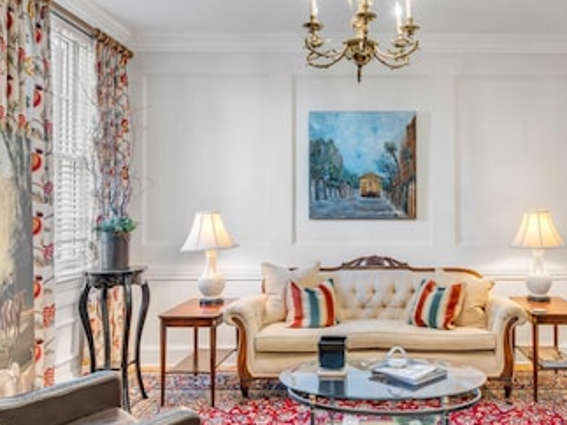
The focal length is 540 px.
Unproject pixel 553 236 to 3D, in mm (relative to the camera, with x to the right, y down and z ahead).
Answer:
(2196, 193, 4119)

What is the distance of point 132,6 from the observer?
434cm

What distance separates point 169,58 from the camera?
5085 millimetres

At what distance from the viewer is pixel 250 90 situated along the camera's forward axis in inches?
197

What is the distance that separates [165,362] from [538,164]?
3.64 m

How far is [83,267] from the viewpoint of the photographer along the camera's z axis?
14.6 ft

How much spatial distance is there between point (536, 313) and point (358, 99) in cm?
239

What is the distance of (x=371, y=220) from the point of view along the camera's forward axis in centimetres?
488

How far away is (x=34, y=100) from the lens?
363 centimetres

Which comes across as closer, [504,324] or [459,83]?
[504,324]

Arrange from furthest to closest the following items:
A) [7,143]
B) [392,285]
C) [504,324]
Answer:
1. [392,285]
2. [504,324]
3. [7,143]

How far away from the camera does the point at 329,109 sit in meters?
4.90

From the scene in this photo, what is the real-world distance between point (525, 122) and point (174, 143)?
126 inches

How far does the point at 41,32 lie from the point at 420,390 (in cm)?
320

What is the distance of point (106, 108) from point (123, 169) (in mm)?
523

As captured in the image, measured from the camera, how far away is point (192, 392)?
432 cm

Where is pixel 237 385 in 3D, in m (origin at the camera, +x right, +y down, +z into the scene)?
(-0.33, 1.36, 4.42)

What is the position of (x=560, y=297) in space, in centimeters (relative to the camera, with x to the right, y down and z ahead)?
(244, 75, 445)

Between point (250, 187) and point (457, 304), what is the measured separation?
2.12 metres

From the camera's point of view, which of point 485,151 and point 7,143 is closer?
point 7,143

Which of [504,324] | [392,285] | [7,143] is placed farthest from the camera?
[392,285]

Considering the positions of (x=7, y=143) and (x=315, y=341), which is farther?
(x=315, y=341)

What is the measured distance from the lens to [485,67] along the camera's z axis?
4.68 metres
